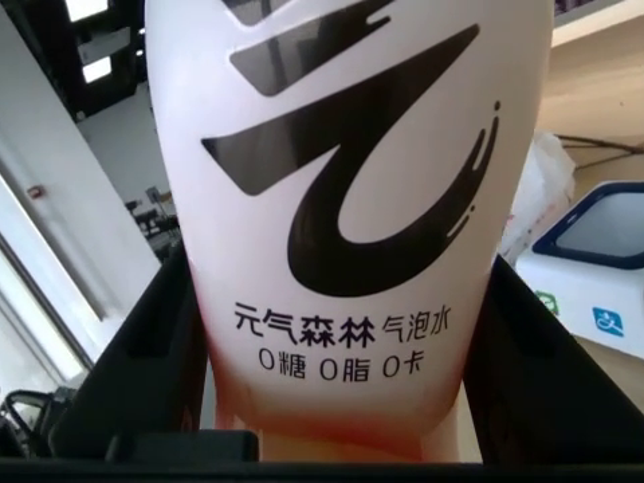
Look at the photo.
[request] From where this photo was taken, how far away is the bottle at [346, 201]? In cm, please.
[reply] 6.3 centimeters
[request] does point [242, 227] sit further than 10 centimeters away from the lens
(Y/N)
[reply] N
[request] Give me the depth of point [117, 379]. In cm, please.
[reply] 7.2 centimeters
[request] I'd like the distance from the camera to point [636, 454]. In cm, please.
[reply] 6.5 centimeters
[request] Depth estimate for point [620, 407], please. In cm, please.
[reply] 7.1 centimeters
